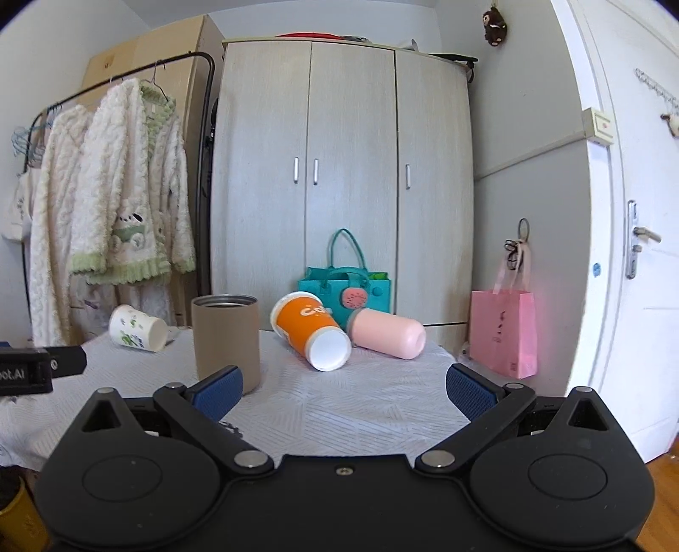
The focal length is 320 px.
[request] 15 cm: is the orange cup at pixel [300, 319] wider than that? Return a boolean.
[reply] False
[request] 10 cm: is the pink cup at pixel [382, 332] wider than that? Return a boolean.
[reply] False
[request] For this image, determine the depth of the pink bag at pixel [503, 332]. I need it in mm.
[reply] 921 mm
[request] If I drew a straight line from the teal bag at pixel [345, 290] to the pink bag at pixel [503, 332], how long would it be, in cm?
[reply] 53.0 cm
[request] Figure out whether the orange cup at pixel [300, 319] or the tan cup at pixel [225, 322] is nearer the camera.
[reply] The tan cup
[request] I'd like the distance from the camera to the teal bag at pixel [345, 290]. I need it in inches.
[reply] 38.3 in
